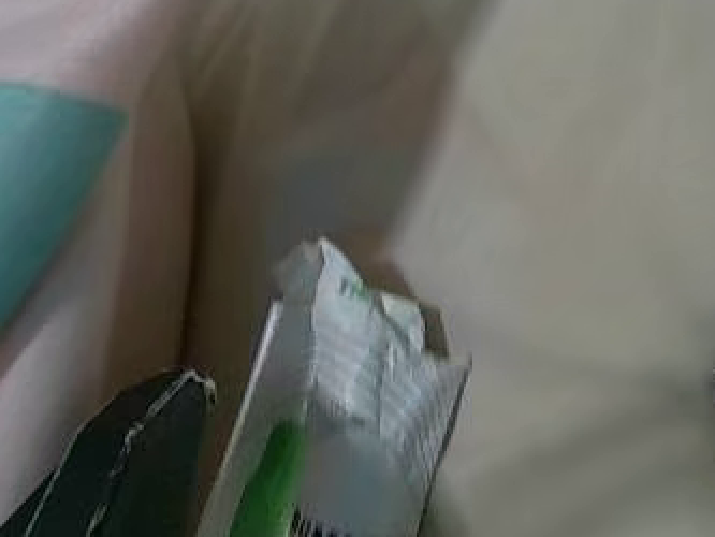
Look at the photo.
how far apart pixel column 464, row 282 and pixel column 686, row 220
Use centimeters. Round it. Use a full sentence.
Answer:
The direct distance between pixel column 464, row 282 and pixel column 686, row 220 works out to 4 cm.
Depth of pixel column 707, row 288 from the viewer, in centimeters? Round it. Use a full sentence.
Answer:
From the viewpoint of this photo, pixel column 707, row 288 is 11 cm away.
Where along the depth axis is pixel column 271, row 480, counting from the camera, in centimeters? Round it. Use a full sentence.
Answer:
The depth of pixel column 271, row 480 is 12 cm.
